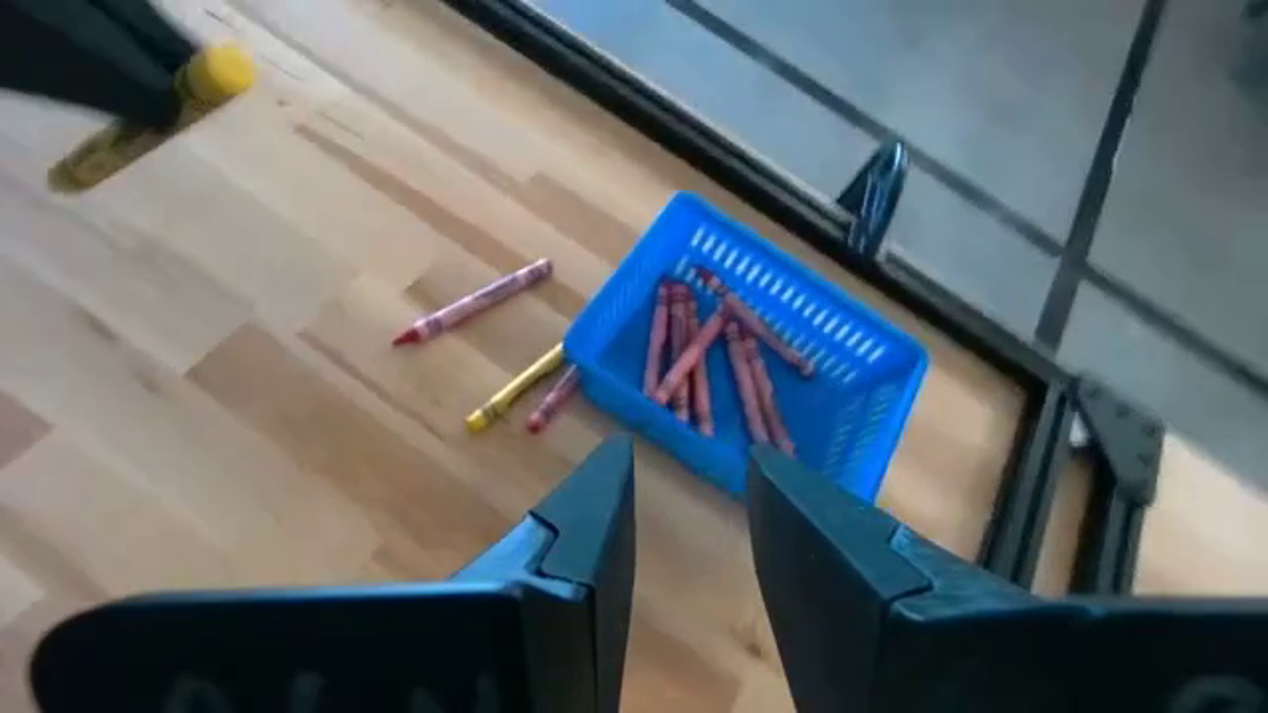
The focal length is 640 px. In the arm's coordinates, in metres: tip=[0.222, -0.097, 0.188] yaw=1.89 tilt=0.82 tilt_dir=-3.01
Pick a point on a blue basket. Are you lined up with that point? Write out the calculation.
Blue basket: pixel (843, 407)
Where the gripper would land if lowered vertically: (578, 586)
Offset right in the picture: about 0.142 m
Offset up in the picture: about 0.098 m
Picture right, in the arm's axes = (cos(yaw), sin(yaw)) = (cos(1.89), sin(1.89)) = (-0.314, 0.949)
Picture up, in the arm's axes = (-sin(yaw), cos(yaw)) = (-0.949, -0.314)
Move = offset right * picture right + offset up * picture up = 0.142 * (-0.314, 0.949) + 0.098 * (-0.949, -0.314) = (-0.138, 0.104) m
New position = tip + move = (0.222, -0.097) + (-0.138, 0.104) = (0.084, 0.007) m
Length of the move = sqrt((-0.138)^2 + 0.104^2) = 0.173 m
Lined up (within 0.02 m)? 0.173 >= 0.02, so no
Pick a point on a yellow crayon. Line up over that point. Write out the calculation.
Yellow crayon: pixel (486, 414)
Where the gripper would land if lowered vertically: (578, 586)
Offset right in the picture: about -0.049 m
Offset up in the picture: about 0.078 m
Picture right, in the arm's axes = (cos(yaw), sin(yaw)) = (cos(1.89), sin(1.89)) = (-0.314, 0.949)
Picture up, in the arm's axes = (-sin(yaw), cos(yaw)) = (-0.949, -0.314)
Move = offset right * picture right + offset up * picture up = -0.049 * (-0.314, 0.949) + 0.078 * (-0.949, -0.314) = (-0.059, -0.071) m
New position = tip + move = (0.222, -0.097) + (-0.059, -0.071) = (0.163, -0.168) m
Length of the move = sqrt((-0.059)^2 + (-0.071)^2) = 0.092 m
Lined up to begin with (within 0.02 m)? 0.092 >= 0.02, so no
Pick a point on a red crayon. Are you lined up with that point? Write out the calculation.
Red crayon: pixel (565, 387)
Where the gripper would land if lowered vertically: (578, 586)
Offset right in the picture: about -0.011 m
Offset up in the picture: about 0.096 m
Picture right, in the arm's axes = (cos(yaw), sin(yaw)) = (cos(1.89), sin(1.89)) = (-0.314, 0.949)
Picture up, in the arm's axes = (-sin(yaw), cos(yaw)) = (-0.949, -0.314)
Move = offset right * picture right + offset up * picture up = -0.011 * (-0.314, 0.949) + 0.096 * (-0.949, -0.314) = (-0.088, -0.041) m
New position = tip + move = (0.222, -0.097) + (-0.088, -0.041) = (0.134, -0.138) m
Length of the move = sqrt((-0.088)^2 + (-0.041)^2) = 0.097 m
Lined up (within 0.02 m)? 0.097 >= 0.02, so no
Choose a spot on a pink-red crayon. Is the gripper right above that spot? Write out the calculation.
Pink-red crayon: pixel (512, 284)
Where the gripper would land if lowered vertically: (578, 586)
Offset right in the picture: about -0.043 m
Offset up in the picture: about 0.153 m
Picture right, in the arm's axes = (cos(yaw), sin(yaw)) = (cos(1.89), sin(1.89)) = (-0.314, 0.949)
Picture up, in the arm's axes = (-sin(yaw), cos(yaw)) = (-0.949, -0.314)
Move = offset right * picture right + offset up * picture up = -0.043 * (-0.314, 0.949) + 0.153 * (-0.949, -0.314) = (-0.132, -0.089) m
New position = tip + move = (0.222, -0.097) + (-0.132, -0.089) = (0.090, -0.186) m
Length of the move = sqrt((-0.132)^2 + (-0.089)^2) = 0.159 m
Lined up (within 0.02 m)? 0.159 >= 0.02, so no
